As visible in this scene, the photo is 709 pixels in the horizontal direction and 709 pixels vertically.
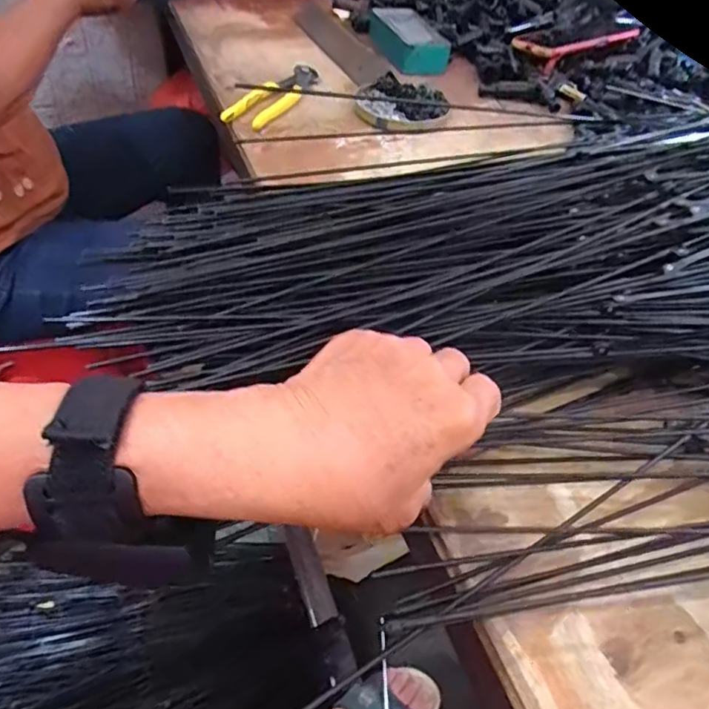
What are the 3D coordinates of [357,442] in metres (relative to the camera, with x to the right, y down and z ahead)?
(0.001, 0.032, 0.208)

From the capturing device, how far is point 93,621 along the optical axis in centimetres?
87.5

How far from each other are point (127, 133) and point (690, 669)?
98.2 cm

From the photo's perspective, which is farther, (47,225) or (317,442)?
(47,225)

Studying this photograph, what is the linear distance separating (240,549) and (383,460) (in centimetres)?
89.3

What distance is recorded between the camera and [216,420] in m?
0.207

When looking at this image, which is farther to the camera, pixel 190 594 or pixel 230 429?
pixel 190 594

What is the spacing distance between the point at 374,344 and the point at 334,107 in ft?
1.558

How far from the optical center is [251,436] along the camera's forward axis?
0.663 feet

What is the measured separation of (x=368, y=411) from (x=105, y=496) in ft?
0.317

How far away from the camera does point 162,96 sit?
3.392ft

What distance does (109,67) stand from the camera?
1.164 metres

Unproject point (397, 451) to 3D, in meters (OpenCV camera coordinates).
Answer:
(0.016, 0.036, 0.213)

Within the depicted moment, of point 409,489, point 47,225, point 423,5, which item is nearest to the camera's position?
point 409,489

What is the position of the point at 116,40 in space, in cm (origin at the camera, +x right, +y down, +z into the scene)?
(-46.2, -61.0, 109.4)

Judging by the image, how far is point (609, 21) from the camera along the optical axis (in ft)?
2.671

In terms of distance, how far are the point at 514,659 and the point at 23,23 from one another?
632 millimetres

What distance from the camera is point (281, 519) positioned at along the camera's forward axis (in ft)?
0.667

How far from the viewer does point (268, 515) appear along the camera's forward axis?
201 millimetres

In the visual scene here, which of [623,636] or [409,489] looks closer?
[409,489]

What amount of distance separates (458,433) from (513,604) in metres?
0.101

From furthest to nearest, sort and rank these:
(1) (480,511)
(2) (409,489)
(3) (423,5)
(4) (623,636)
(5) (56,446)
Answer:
(3) (423,5) > (1) (480,511) > (4) (623,636) > (2) (409,489) > (5) (56,446)

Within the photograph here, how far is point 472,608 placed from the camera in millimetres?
265
